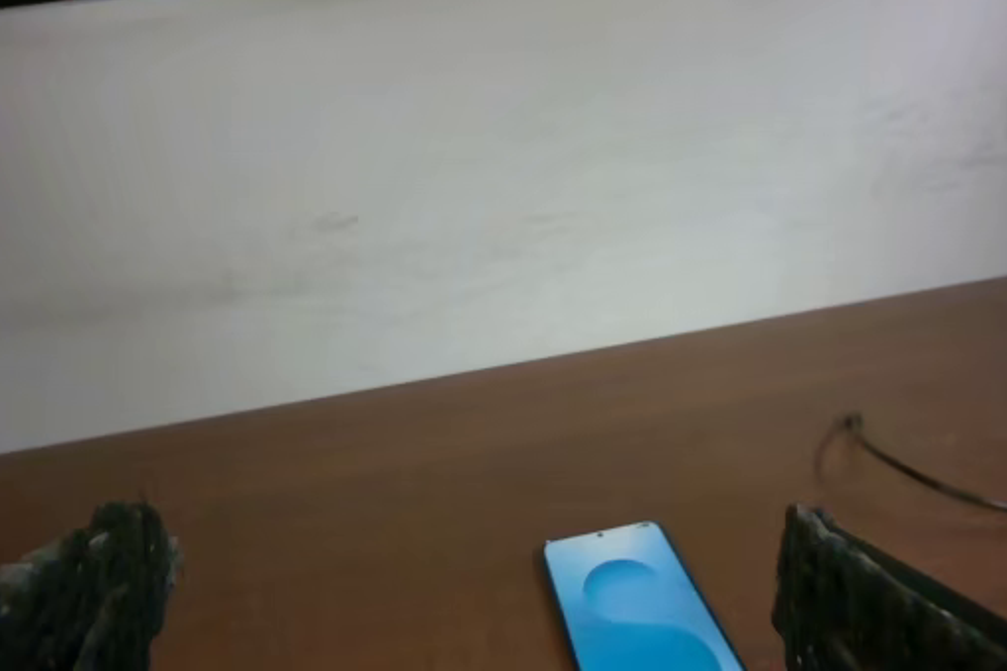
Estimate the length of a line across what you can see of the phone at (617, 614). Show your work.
Real size ≈ 7.3 cm
Edge pixels: (567, 629), (696, 591)
Size in the image = √((696 − 567)² + (629 − 591)²) = 134 px
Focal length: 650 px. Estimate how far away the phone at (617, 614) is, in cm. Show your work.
Distance = focal length × real size ÷ size in the image = 650 × 7.3 ÷ 134 = 35.4 cm
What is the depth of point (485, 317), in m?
0.643
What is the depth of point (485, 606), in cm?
36.7
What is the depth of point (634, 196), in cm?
61.9
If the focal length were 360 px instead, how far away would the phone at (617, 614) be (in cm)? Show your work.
Distance = focal length × real size ÷ size in the image = 360 × 7.3 ÷ 134 = 19.6 cm
